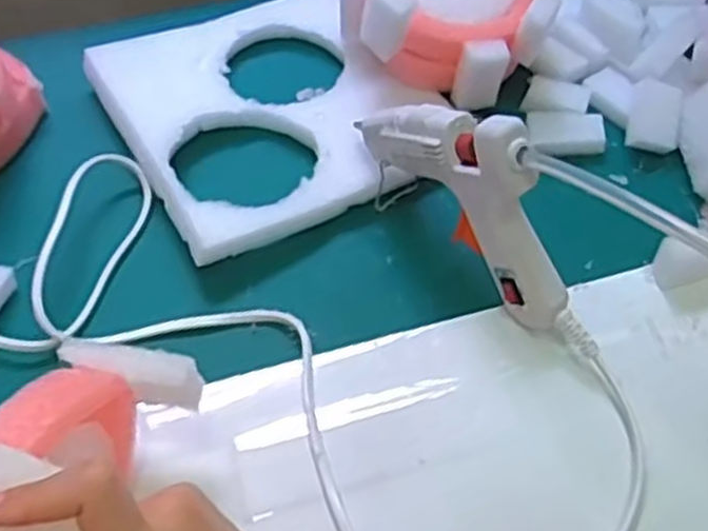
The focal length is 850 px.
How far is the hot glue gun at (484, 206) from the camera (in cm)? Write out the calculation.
Edges: (368, 117), (551, 326)
Physical size ≈ 13.8 cm
Size in pixels = √((551 − 368)² + (326 − 117)²) = 278 px
Depth = focal length × physical size ÷ size in pixels = 850 × 13.8 ÷ 278 = 42.2 cm
